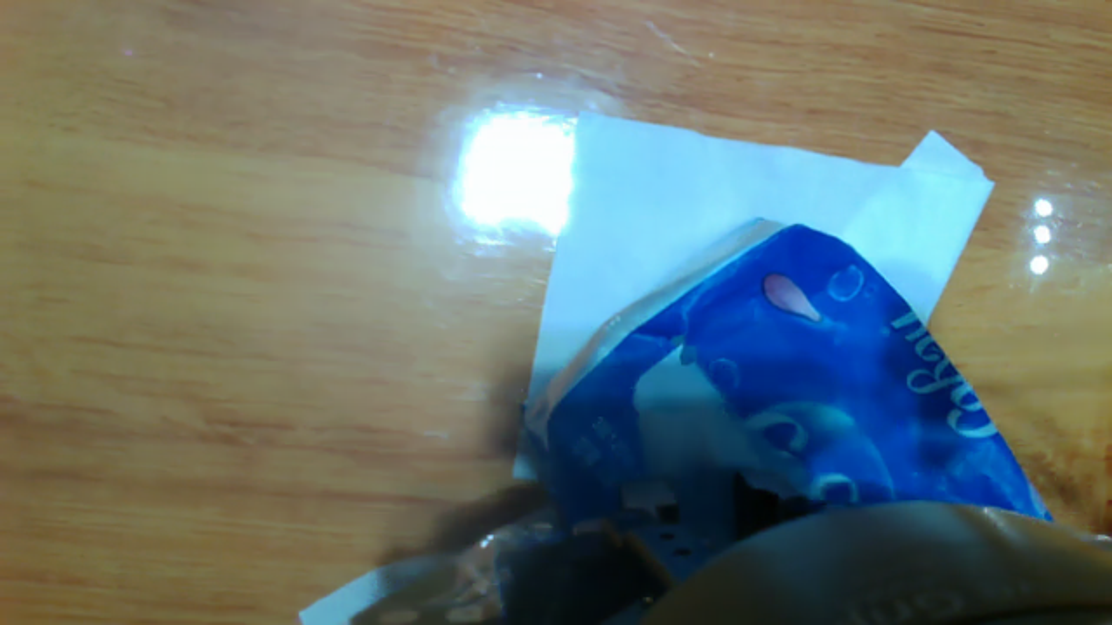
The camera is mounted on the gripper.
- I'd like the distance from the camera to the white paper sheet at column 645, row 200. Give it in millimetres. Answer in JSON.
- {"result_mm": 245}
